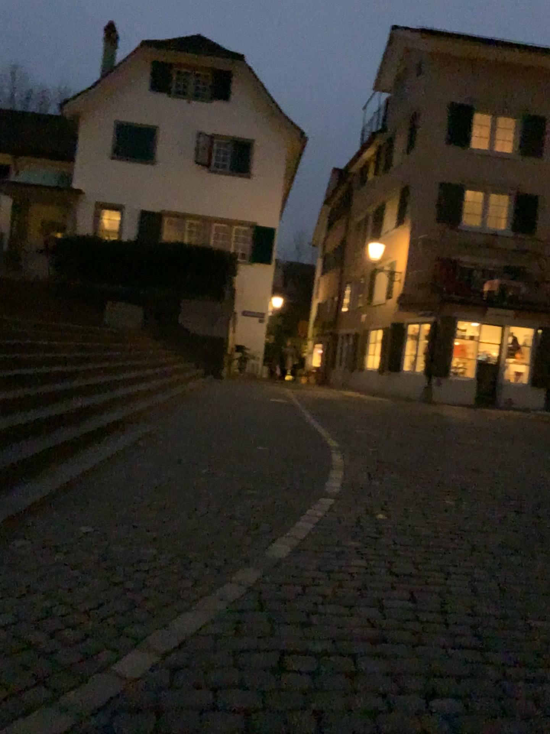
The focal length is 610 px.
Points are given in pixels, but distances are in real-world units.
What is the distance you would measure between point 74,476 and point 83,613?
2.17 metres

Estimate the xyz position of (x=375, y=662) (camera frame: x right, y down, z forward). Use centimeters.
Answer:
(43, 128, 259)

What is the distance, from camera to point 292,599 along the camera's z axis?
3156mm

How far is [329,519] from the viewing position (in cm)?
467

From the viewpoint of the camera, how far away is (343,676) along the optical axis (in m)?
2.46

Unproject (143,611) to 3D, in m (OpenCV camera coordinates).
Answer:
(-0.61, 1.17, 2.85)

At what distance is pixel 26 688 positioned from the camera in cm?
218

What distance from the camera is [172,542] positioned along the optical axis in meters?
3.77

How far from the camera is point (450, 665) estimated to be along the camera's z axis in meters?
2.62

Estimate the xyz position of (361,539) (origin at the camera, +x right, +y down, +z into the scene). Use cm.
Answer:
(60, 125, 424)

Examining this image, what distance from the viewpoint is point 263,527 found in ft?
14.2

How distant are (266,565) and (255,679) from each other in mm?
1223

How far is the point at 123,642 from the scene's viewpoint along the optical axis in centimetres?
257

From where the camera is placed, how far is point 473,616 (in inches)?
123
